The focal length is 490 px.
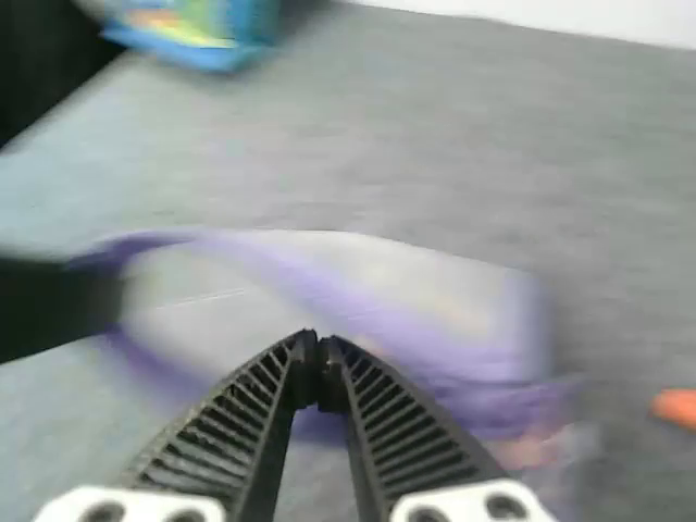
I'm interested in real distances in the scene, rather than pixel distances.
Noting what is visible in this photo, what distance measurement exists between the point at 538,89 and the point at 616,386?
0.240 meters

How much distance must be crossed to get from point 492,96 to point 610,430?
0.265m

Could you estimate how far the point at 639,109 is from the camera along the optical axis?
1.149 feet

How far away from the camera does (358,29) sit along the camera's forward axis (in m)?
0.497

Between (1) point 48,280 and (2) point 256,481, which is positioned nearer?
(2) point 256,481

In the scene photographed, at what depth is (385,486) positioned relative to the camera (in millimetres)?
81

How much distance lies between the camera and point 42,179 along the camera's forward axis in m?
0.489

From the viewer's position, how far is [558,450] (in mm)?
237

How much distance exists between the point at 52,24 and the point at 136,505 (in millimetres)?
908

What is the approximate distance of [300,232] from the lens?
354 mm

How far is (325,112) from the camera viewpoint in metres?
0.432

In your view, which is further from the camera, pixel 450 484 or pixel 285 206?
pixel 285 206

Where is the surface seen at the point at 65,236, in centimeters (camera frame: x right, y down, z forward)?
(-25.1, -2.1, 42.1)

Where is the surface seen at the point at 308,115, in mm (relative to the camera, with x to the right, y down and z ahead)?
(-45, -129, 434)

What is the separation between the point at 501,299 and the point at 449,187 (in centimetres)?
10.1

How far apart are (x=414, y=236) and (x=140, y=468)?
0.266 metres

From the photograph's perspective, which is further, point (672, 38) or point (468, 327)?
point (672, 38)

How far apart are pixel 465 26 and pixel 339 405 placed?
43.7cm

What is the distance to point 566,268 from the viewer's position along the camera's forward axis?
0.961 feet

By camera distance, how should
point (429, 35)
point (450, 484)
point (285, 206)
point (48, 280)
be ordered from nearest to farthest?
point (450, 484) < point (48, 280) < point (285, 206) < point (429, 35)

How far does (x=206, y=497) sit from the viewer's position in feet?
0.244

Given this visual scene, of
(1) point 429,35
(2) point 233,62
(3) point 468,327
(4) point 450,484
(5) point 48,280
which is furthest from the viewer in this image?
(2) point 233,62

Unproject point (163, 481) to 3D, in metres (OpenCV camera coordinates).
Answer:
(-0.031, 0.035, 0.079)
